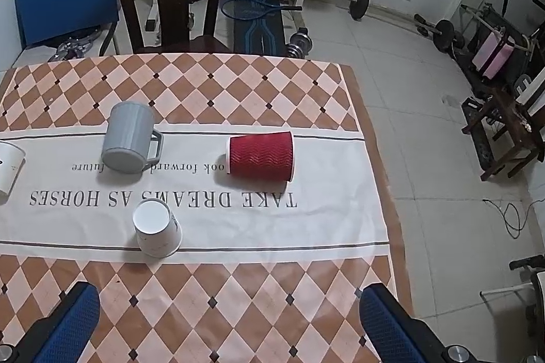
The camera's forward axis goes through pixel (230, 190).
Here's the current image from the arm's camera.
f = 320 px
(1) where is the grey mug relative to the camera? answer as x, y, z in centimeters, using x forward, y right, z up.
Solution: (48.1, -16.1, 7.7)
